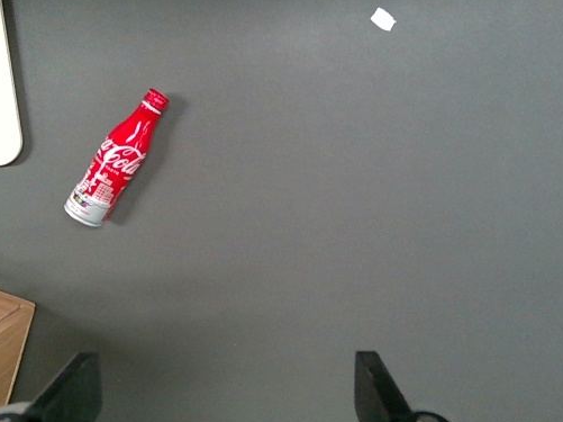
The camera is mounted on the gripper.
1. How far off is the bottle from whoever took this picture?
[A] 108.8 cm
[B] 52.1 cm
B
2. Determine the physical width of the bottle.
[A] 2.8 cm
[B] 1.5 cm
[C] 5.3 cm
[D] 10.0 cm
C
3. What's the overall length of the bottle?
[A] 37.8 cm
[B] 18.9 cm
B
